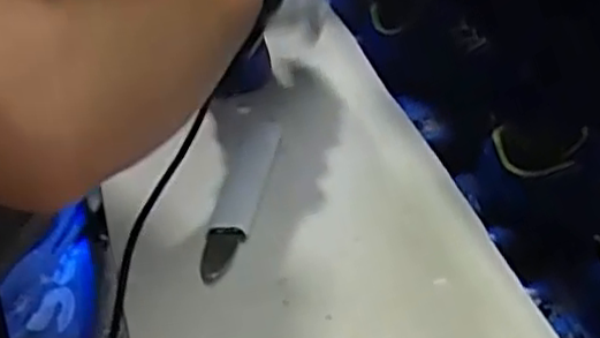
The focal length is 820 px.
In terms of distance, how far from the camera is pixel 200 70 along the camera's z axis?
45.5 cm

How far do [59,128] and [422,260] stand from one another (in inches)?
9.67

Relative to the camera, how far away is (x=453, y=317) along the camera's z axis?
1.616 ft

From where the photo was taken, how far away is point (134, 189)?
1.697ft

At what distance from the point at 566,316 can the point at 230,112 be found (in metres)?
0.298

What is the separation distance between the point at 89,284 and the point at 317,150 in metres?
0.255

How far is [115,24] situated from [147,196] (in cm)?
15.0

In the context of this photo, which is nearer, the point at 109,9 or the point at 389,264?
the point at 109,9

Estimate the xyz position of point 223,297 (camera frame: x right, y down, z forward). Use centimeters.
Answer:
(-4.6, 7.8, 50.0)

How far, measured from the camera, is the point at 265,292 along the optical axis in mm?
502

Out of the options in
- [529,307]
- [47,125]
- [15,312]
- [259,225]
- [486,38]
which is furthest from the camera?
[486,38]

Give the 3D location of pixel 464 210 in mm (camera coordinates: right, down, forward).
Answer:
(112, 28, 555)

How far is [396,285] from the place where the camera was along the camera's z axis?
504 millimetres

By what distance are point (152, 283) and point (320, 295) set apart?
103mm

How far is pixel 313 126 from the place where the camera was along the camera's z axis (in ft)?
2.120

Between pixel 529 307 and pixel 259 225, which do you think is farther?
pixel 259 225

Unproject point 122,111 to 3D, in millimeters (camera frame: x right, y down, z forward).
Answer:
(-85, -27, 394)

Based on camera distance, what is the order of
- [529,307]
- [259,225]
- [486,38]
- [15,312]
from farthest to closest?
[486,38], [15,312], [259,225], [529,307]

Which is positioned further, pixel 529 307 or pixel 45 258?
pixel 45 258

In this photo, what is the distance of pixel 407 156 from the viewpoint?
60.9 centimetres

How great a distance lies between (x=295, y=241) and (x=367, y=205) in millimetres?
62

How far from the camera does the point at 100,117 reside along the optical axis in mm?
393

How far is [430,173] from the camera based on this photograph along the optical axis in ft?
1.907
